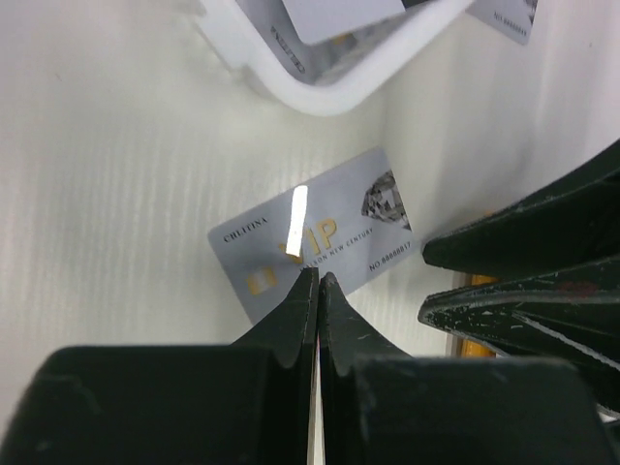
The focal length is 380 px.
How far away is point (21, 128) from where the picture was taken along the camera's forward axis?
0.111 m

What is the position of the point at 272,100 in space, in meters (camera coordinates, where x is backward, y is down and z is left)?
(-0.142, -0.050, 0.016)

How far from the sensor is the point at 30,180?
0.373 feet

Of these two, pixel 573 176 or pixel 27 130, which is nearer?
pixel 27 130

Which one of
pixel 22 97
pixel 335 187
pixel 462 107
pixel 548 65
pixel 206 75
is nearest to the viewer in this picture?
pixel 22 97

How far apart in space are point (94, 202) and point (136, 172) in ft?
0.053

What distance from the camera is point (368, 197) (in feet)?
0.546

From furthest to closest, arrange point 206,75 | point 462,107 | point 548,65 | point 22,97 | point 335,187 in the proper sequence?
1. point 548,65
2. point 462,107
3. point 335,187
4. point 206,75
5. point 22,97

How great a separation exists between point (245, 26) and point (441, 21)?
0.065 meters

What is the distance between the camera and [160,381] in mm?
32

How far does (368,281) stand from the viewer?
172 millimetres

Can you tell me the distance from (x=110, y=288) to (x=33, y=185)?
39mm

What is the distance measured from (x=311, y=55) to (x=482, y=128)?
0.339ft

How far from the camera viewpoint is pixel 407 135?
171 mm

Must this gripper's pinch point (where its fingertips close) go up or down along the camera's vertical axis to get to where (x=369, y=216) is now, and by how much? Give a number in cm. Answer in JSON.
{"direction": "up", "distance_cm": 2.6}

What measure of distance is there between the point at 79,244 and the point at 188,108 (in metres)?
0.058

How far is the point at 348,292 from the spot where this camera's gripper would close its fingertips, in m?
0.025

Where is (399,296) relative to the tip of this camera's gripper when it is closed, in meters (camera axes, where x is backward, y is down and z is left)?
(-0.032, 0.011, -0.040)

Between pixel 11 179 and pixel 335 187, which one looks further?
pixel 335 187

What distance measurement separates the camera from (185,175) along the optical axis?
0.133 metres

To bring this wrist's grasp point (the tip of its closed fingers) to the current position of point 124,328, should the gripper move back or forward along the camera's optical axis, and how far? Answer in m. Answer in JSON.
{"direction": "back", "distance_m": 0.019}

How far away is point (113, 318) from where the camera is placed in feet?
0.422

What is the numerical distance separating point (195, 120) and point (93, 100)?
3.1cm

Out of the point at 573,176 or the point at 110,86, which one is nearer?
the point at 110,86

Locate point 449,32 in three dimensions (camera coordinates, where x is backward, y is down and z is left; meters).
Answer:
(-0.174, -0.093, -0.063)

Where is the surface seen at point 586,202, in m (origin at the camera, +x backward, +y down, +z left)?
(-0.141, -0.011, -0.102)

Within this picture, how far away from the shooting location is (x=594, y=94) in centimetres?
22.5
